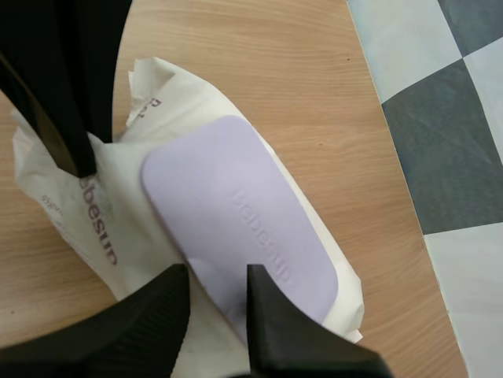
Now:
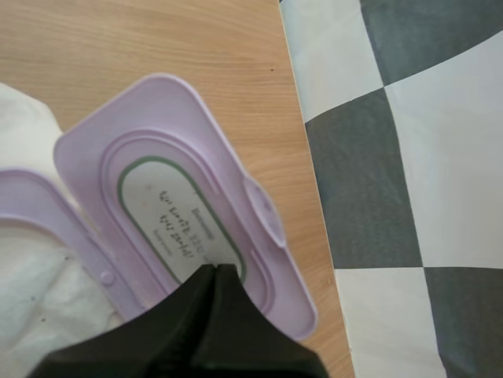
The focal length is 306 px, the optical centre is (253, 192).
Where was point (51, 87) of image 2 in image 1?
hidden
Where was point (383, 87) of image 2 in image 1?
[462, 58]
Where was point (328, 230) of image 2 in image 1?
[413, 199]
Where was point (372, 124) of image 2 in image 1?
[452, 94]
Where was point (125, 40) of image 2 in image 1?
[236, 43]
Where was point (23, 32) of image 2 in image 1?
[171, 43]
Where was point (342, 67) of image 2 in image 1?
[416, 47]
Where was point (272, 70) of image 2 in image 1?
[348, 59]
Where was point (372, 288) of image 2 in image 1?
[466, 247]
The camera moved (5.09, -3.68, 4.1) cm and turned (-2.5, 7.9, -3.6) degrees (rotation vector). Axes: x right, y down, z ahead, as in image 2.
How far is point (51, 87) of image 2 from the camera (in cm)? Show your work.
In image 1: hidden, so can't triangulate
Depth: about 19.0 cm
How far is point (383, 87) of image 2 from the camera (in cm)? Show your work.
In image 1: (462, 58)
Lens distortion: small
Without the rotation = (462, 58) rotated by (2.5, -7.9, 3.6) degrees = (416, 65)
Disparity in x = 416 - 383 = 33 px
Pixels from centre = 416 - 253 = 163 px
Depth = (focal length * move right - pixels from centre * move ahead) / disparity = (306 * 5.09 - 163 * 4.1) / 33 = (1557.54 - 668.3) / 33 = 889.24 / 33 = 26.9 cm
